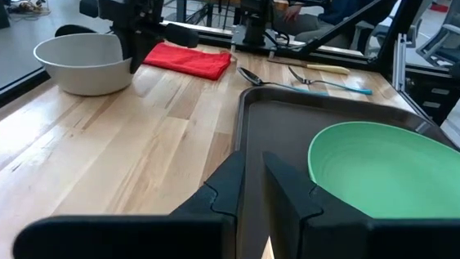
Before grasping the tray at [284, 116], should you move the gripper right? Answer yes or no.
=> Yes
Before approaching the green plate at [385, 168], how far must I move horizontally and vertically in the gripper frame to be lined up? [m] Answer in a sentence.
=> The alignment correction needed for the green plate at [385, 168] in the end effector's frame is 0.211 metres to the right and 0.141 metres down.
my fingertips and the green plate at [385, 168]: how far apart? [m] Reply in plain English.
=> Straight-line range from the fingertips to the green plate at [385, 168]: 0.347 metres.
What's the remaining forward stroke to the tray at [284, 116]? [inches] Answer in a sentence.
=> Moving straight along its axis, the tool tip reaches the level of the tray at [284, 116] after 14.1 inches.
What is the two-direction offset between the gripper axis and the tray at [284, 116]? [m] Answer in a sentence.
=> The in-plane displacement from the gripper axis to the tray at [284, 116] amounts to 0.085 metres to the right and 0.104 metres down.
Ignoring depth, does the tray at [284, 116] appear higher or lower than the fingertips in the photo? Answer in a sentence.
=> The tray at [284, 116] is higher in the photo.
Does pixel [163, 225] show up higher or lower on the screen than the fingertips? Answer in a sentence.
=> In the picture, pixel [163, 225] appears lower than the fingertips.
